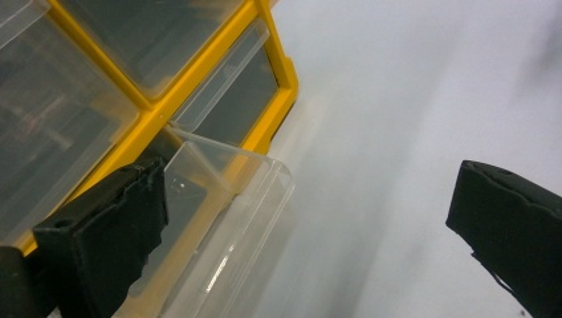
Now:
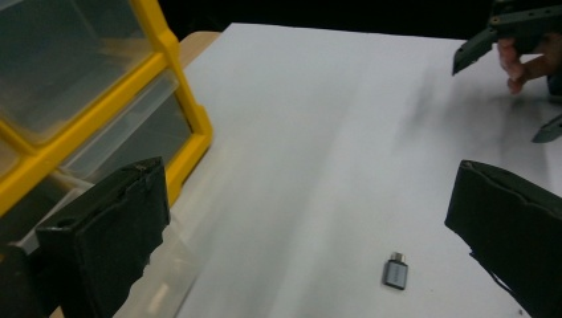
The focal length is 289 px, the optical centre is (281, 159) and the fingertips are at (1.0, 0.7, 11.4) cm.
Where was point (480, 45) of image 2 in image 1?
out of view
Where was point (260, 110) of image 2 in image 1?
[346, 61]
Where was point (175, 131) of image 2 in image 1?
[264, 85]
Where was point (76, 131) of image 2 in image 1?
[182, 86]
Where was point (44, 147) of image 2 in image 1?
[157, 102]
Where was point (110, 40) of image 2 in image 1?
out of view
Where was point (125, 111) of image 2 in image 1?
[222, 65]
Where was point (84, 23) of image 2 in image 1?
out of view
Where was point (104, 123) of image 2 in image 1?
[204, 78]
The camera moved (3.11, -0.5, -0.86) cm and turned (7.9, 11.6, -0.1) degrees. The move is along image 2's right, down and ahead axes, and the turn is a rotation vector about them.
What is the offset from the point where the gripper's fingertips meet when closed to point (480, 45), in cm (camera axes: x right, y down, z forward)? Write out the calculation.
In image 1: out of view, so can't triangulate
Depth by eye ≈ 24.7 cm
Right of the camera ≈ 17.3 cm
Down from the camera ≈ -9.8 cm
From the fingertips = (right, down, depth) - fingertips = (17.3, -9.8, 24.7) - (1.0, 0.7, 11.4) = (16.3, -10.5, 13.3) cm
Would closing now pinch that exact spot? no
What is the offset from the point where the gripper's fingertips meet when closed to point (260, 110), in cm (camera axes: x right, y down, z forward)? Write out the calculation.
In image 1: (346, 61)
Lens distortion: small
With the camera's turn undone = (346, 61) rotated by (-7.9, -11.6, 0.1) degrees = (285, 106)
Parallax in x = 285 - 260 = 25 px
Pixels from centre = 285 - 281 = 4 px
Depth = (focal length * move right - pixels from centre * move ahead) / parallax = (289 * 3.11 - 4 * (-0.86)) / 25 = (898.79 - (-3.44)) / 25 = 902.23 / 25 = 36.1 cm
Right of the camera = (x - centre x) * depth / focal length = (260 - 281) * 36.1 / 289 = -2.6 cm
Down from the camera = (y - centre y) * depth / focal length = (110 - 159) * 36.1 / 289 = -6.1 cm
From the fingertips = (right, down, depth) - fingertips = (-2.6, -6.1, 36.1) - (1.0, 0.7, 11.4) = (-3.6, -6.8, 24.7) cm
Would closing now pinch that exact spot? no
